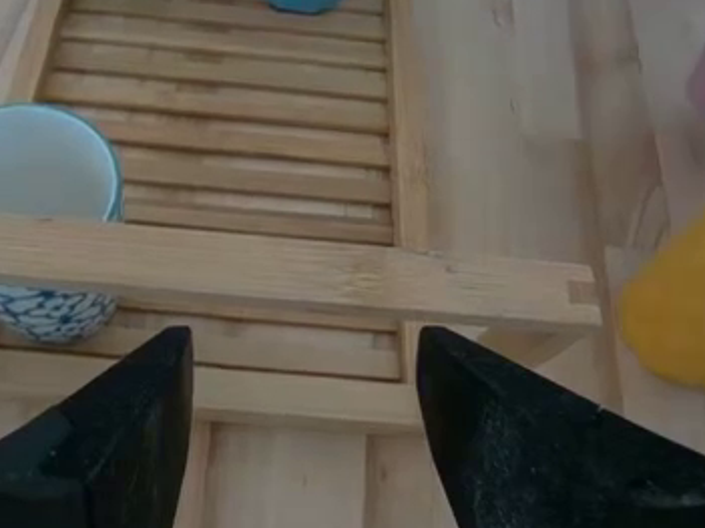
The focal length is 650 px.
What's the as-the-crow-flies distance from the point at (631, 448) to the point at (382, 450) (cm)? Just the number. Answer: 28.0
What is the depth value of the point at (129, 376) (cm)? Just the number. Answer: 8.1
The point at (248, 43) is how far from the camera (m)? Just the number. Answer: 0.438
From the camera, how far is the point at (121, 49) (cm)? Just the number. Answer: 41.8
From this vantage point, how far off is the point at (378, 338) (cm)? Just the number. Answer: 36.3
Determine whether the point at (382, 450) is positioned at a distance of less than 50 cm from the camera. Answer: Yes
